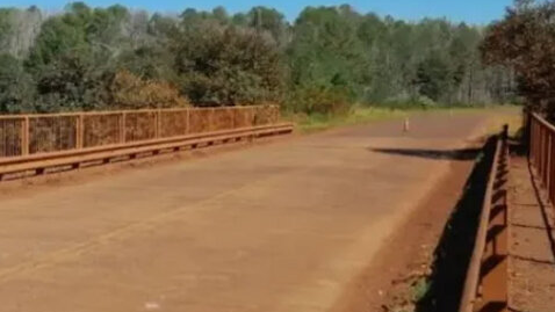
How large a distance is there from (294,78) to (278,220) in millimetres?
65358

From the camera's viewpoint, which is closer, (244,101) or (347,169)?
(347,169)

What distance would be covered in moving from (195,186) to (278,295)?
36.7 feet

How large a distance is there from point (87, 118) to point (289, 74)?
46142 mm

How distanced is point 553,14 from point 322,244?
24.8 m

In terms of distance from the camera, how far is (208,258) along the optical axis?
460 inches

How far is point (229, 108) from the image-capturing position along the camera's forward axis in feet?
130

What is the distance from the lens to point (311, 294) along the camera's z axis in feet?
32.6

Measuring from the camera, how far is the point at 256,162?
28409 millimetres

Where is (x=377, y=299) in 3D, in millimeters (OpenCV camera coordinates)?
(933, 1341, 9863)

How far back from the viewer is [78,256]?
11372 mm

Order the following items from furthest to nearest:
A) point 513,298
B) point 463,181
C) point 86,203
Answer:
point 463,181
point 86,203
point 513,298

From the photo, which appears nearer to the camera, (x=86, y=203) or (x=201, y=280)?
(x=201, y=280)

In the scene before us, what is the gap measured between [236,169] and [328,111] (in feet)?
154

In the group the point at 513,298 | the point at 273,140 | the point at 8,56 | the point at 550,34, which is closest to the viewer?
the point at 513,298

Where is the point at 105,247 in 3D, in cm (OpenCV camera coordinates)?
(-201, 107, 1215)

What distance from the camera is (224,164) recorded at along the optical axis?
91.2 feet

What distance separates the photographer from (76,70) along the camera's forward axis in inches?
1871

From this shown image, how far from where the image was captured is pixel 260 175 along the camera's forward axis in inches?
939

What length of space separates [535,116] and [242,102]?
100ft

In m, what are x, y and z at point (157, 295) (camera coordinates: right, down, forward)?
(-1.09, 1.27, 9.50)

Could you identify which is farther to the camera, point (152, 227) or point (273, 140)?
point (273, 140)

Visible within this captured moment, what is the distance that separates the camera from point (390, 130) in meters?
56.2
